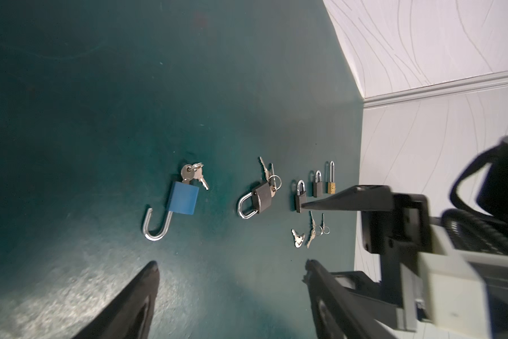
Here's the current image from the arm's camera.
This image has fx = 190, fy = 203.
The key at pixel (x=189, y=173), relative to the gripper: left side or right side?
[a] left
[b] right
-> [a]
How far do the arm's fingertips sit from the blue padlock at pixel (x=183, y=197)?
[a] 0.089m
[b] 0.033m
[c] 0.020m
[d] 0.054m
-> [a]
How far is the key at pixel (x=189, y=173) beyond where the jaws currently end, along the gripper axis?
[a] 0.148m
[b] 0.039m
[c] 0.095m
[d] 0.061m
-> [c]
